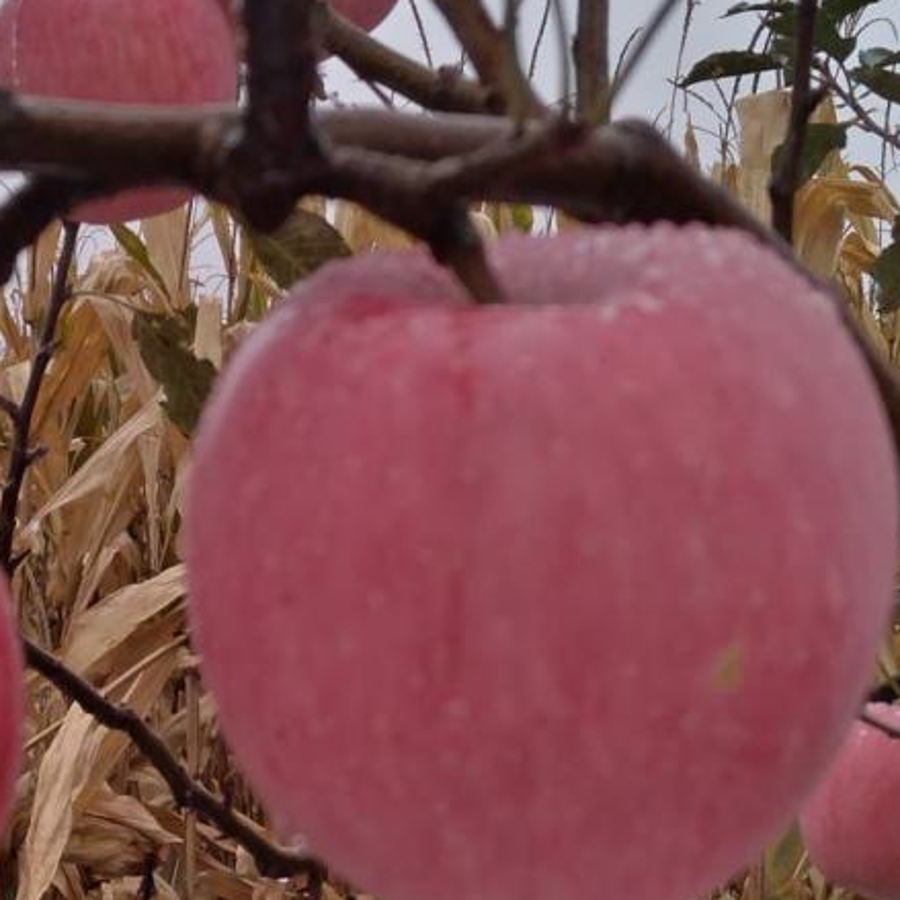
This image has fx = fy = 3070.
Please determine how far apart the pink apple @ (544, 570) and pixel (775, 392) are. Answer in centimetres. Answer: 3.9 centimetres.
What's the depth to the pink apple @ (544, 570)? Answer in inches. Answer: 15.3 inches.
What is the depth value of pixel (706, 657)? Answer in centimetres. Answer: 39.2 centimetres.
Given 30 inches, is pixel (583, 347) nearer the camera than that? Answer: Yes.
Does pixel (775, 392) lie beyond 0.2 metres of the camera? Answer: Yes.
